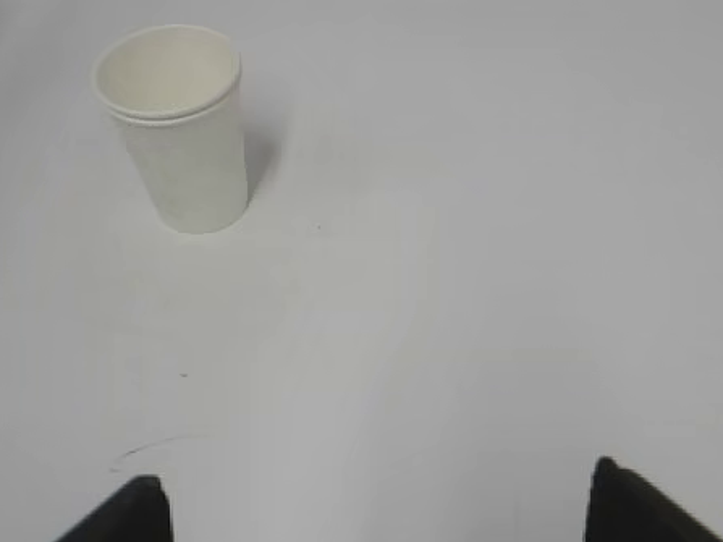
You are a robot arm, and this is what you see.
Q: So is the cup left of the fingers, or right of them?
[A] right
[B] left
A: B
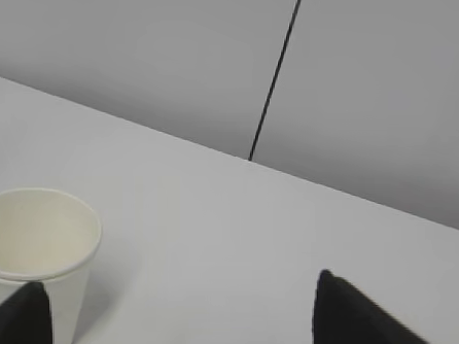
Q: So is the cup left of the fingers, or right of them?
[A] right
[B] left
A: B
